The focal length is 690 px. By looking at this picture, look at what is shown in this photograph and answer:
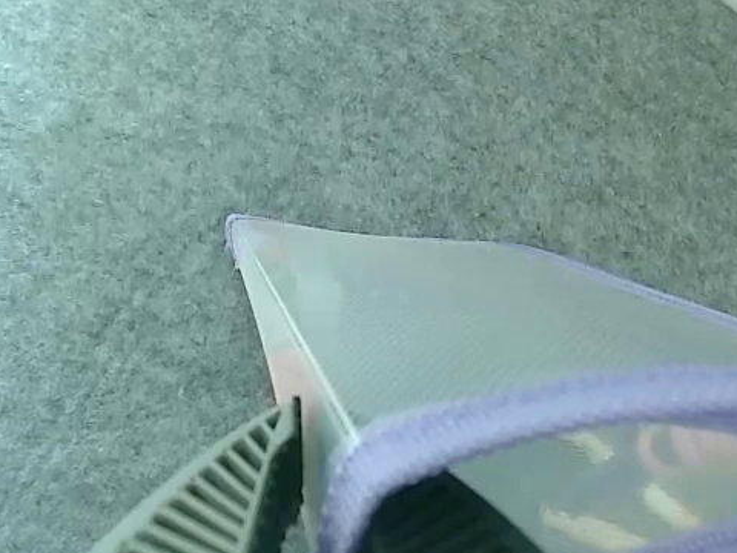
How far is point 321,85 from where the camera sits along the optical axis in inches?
12.90

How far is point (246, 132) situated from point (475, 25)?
0.461ft

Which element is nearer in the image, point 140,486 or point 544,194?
point 140,486

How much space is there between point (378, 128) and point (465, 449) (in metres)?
0.245

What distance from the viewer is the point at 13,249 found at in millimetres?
264

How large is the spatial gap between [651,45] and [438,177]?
16.8 centimetres

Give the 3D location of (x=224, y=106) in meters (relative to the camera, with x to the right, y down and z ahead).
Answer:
(-0.063, -0.075, 0.309)

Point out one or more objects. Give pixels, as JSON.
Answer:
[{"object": "pouch", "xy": [485, 337]}]

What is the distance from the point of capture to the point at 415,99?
0.342 meters

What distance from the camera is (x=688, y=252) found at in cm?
36.7

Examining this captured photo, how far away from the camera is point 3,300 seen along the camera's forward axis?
25.7 cm

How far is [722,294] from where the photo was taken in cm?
36.6

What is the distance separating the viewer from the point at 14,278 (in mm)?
261

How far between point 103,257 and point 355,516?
0.202 m

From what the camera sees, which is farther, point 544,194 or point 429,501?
point 544,194

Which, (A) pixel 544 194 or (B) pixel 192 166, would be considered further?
(A) pixel 544 194

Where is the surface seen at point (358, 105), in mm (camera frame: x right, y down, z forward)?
(-5, -81, 331)

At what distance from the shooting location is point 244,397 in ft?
0.899
